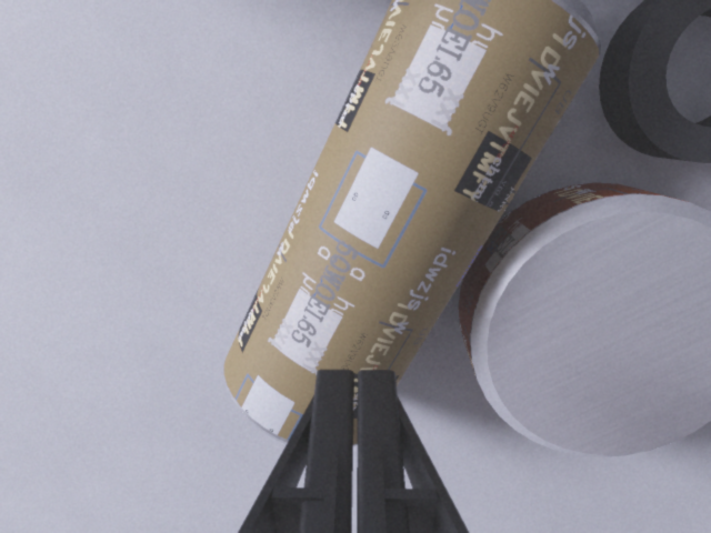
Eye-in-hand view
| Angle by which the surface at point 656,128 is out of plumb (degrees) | 90 |
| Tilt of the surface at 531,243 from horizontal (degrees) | 45 |
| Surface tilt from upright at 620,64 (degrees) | 0 |
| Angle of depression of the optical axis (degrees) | 73 |
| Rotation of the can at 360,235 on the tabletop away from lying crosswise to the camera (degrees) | 63 |
